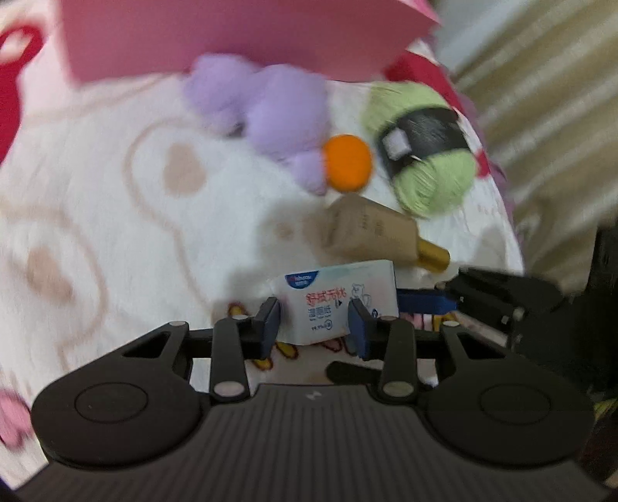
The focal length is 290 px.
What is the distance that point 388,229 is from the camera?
0.20 m

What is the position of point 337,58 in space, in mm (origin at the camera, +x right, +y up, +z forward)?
(22, 156, 214)

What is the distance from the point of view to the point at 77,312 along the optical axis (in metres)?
0.11

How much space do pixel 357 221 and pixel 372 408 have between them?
141mm

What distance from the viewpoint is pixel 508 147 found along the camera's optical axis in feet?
1.85

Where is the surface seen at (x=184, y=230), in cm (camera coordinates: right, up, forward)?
(-7.3, 0.5, 15.5)

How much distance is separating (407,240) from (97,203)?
0.20 meters

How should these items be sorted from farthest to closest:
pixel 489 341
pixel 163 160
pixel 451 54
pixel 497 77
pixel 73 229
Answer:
pixel 451 54 > pixel 497 77 > pixel 163 160 > pixel 73 229 > pixel 489 341

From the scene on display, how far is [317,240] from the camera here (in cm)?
19.4

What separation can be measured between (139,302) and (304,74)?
0.602 feet

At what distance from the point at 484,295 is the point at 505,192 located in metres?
0.28

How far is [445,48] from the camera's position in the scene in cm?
73.7

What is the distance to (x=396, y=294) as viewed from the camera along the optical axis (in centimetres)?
19.5

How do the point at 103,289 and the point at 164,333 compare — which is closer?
the point at 164,333

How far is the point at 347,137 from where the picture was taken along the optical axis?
0.20 metres

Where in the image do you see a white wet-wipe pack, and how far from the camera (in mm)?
(336, 301), 158 mm

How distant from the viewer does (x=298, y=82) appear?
178 mm

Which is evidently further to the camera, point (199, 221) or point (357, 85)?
point (357, 85)
